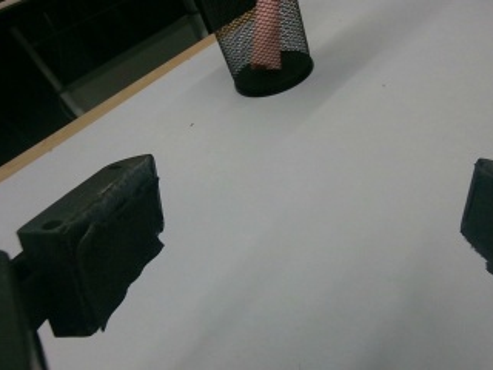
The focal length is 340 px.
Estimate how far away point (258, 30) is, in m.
0.285
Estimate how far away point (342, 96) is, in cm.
28.4
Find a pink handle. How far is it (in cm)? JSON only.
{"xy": [267, 34], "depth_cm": 28.8}
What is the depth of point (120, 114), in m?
0.381
